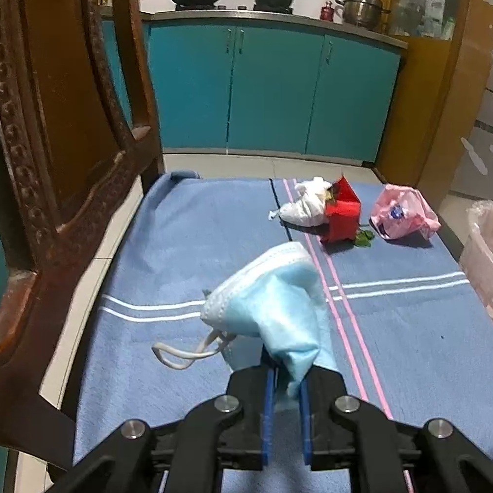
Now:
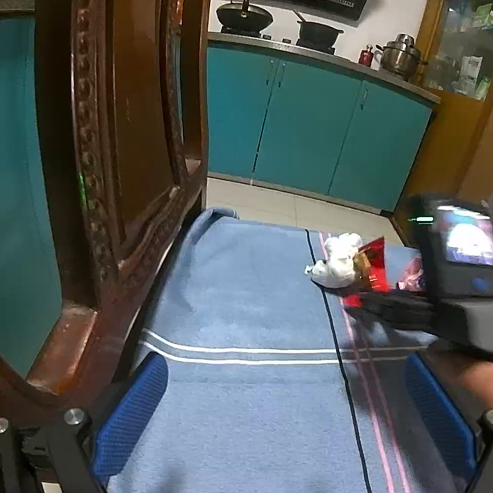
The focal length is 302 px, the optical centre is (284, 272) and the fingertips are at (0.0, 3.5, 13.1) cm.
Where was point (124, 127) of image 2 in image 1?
[49, 98]
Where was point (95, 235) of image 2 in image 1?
[26, 200]
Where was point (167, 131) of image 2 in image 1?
[103, 99]
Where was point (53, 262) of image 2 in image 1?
[1, 237]
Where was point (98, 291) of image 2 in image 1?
[35, 252]
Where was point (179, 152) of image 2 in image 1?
[119, 119]
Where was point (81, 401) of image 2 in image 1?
[24, 361]
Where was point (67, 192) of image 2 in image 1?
out of view
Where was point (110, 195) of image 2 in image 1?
[41, 163]
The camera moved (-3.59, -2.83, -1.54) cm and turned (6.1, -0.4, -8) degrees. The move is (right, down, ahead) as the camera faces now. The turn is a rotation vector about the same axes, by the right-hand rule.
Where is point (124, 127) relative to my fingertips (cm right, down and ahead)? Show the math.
In image 1: (49, 98)
Lens distortion: too large to triangulate
Depth ≈ 16.3 cm
Right of the camera ≈ -10.6 cm
Down from the camera ≈ -9.6 cm
Offset = (right, down, depth) - fingertips = (-10.6, -9.6, 16.3) - (0.0, 3.5, 13.1) = (-10.6, -13.1, 3.2) cm
Is that point where the fingertips would close? no
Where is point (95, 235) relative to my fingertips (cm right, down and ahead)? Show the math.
In image 1: (26, 200)
Lens distortion: too large to triangulate
Depth ≈ 14.4 cm
Right of the camera ≈ -10.6 cm
Down from the camera ≈ -2.0 cm
Offset = (right, down, depth) - fingertips = (-10.6, -2.0, 14.4) - (0.0, 3.5, 13.1) = (-10.6, -5.5, 1.3) cm
Is that point where the fingertips would close? no
